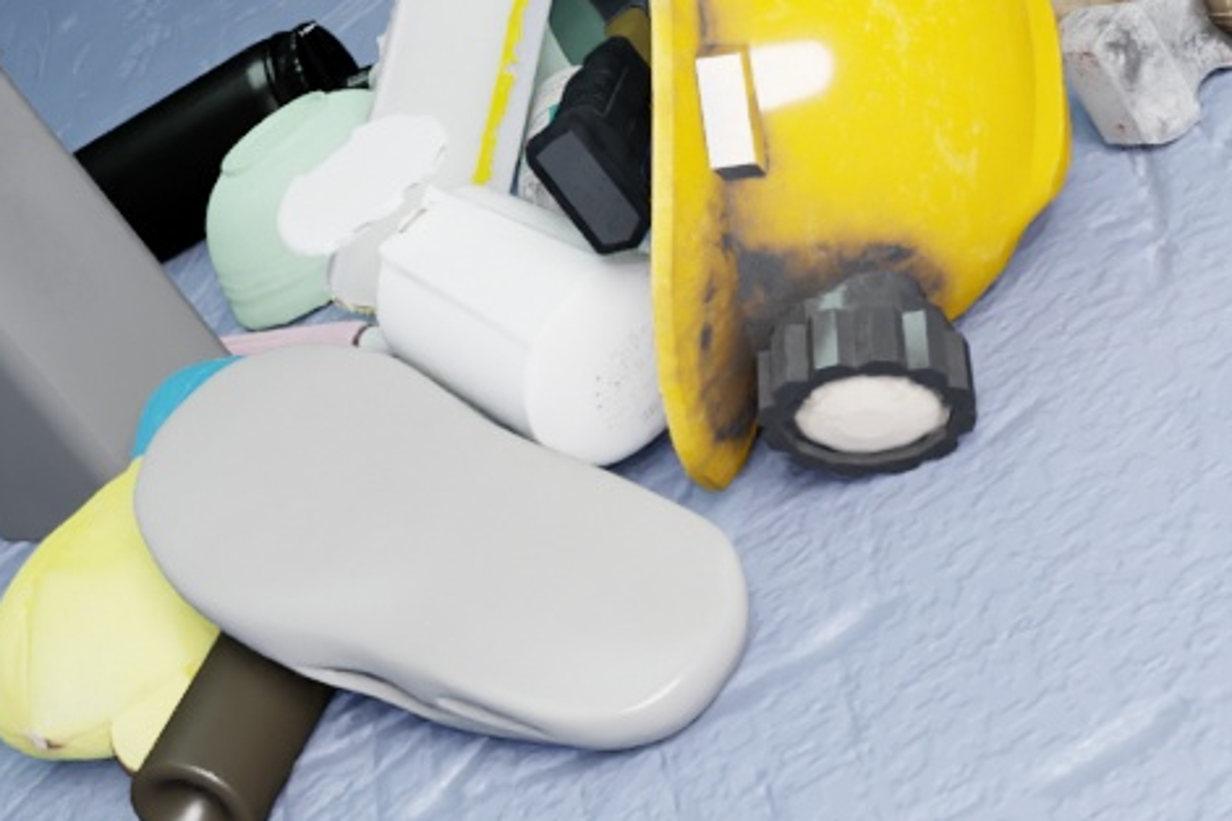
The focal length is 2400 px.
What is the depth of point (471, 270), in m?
0.817
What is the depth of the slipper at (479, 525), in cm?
79.6
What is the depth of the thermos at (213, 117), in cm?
143.3
